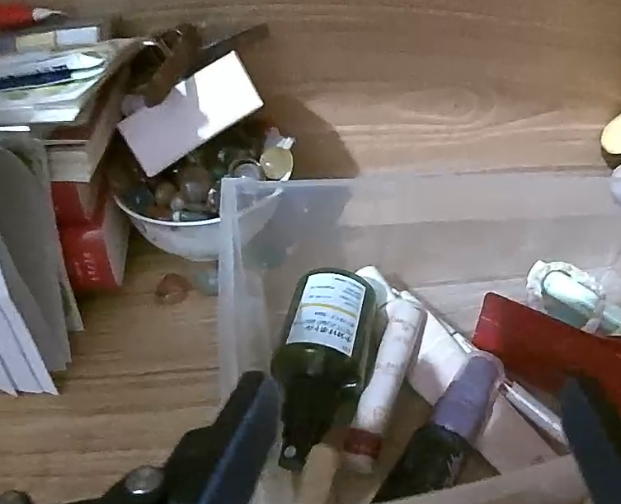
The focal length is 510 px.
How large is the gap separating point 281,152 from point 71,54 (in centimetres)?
13.7

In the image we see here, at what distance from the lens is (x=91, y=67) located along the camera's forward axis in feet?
0.640

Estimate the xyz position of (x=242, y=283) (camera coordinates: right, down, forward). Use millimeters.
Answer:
(-28, 13, 202)

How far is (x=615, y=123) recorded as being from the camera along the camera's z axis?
371mm

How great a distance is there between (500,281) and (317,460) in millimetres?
172

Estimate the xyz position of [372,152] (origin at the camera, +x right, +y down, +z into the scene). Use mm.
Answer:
(45, -74, 370)

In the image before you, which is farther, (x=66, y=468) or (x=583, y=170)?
(x=583, y=170)

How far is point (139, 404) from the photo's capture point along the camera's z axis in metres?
0.234

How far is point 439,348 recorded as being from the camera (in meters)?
0.240

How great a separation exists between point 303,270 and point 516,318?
0.115 meters

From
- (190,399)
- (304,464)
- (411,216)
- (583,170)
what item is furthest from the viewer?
(583,170)

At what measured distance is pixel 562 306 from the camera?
0.275 meters

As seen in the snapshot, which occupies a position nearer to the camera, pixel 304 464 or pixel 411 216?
pixel 304 464

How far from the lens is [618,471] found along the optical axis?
0.226ft

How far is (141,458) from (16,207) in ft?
0.402

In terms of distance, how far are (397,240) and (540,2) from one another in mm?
212

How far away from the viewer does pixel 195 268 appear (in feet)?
0.991

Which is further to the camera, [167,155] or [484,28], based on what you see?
[484,28]

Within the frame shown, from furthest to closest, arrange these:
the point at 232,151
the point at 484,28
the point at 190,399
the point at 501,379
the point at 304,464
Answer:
the point at 484,28 > the point at 232,151 > the point at 190,399 > the point at 501,379 > the point at 304,464

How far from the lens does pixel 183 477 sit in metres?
0.082

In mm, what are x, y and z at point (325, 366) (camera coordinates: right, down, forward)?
(5, 47, 206)

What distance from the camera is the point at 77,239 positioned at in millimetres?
247

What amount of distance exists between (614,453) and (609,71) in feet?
1.262
